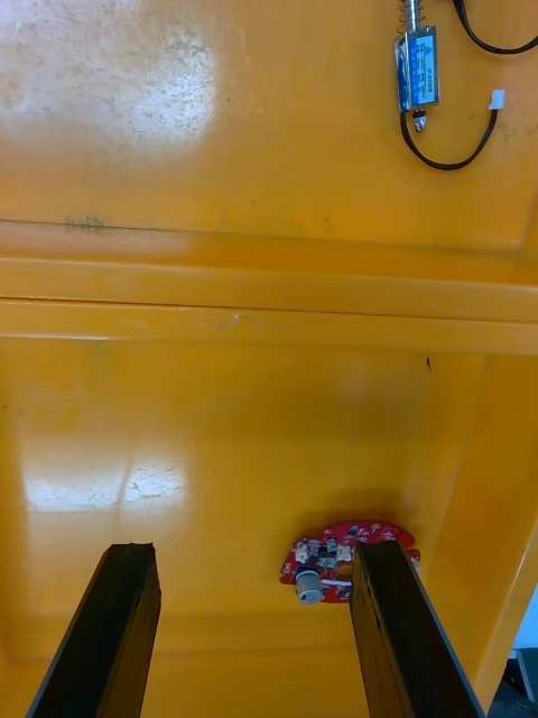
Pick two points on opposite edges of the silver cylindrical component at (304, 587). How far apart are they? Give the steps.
Actual span ≈ 1.6 cm
Edge pixels: (296, 589), (320, 585)
Apparent span = sqrt((320 - 296)^2 + (589 - 585)^2) = 24 px
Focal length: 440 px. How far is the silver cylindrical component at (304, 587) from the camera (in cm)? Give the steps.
Depth = focal length * actual span / apparent span = 440 * 1.6 / 24 = 29.3 cm
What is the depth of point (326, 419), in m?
0.263
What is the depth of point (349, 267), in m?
0.179
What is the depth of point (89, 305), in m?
0.162
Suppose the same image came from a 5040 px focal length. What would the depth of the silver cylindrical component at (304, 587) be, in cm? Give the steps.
Depth = focal length * actual span / apparent span = 5040 * 1.6 / 24 = 336.0 cm
